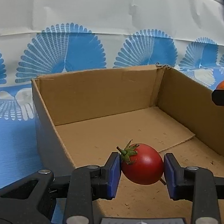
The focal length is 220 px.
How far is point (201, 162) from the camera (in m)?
0.372
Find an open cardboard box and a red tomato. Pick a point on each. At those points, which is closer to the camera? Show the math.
Open cardboard box: pixel (102, 84), depth: about 41.0 cm
Red tomato: pixel (142, 163), depth: about 14.4 cm
Comparison: 14.4 < 41.0
Answer: red tomato
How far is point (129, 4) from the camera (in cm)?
65.8
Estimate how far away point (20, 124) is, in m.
0.409
